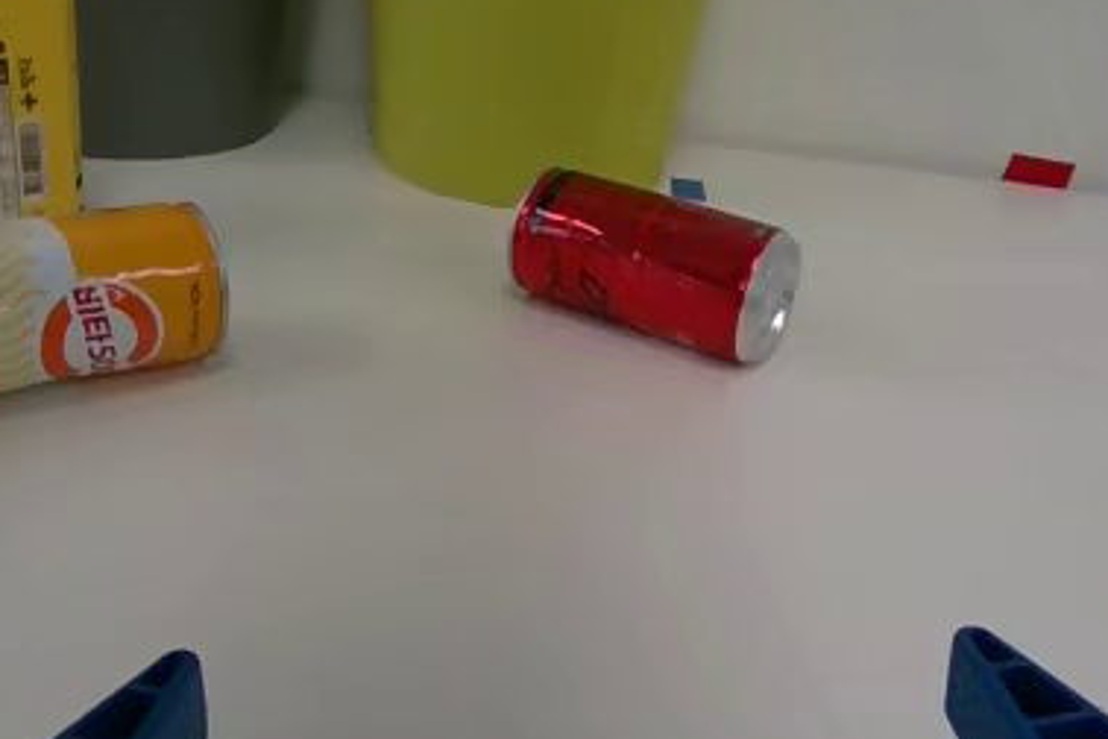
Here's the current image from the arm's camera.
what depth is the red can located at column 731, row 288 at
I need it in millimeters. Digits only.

417

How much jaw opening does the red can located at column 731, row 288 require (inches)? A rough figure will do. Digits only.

2

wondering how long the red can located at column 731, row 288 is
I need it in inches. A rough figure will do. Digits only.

4

